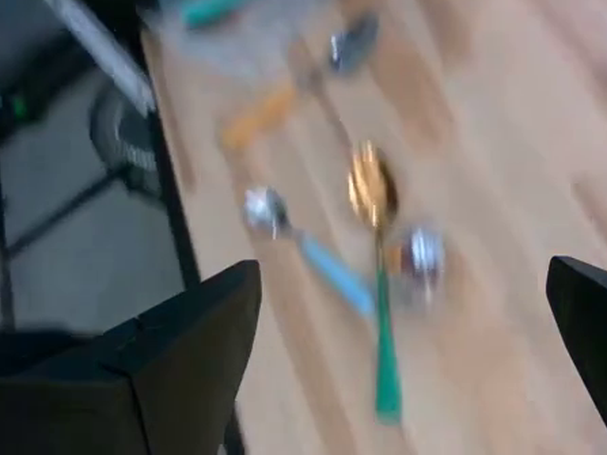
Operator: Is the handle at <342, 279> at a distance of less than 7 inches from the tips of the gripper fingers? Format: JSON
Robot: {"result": false}
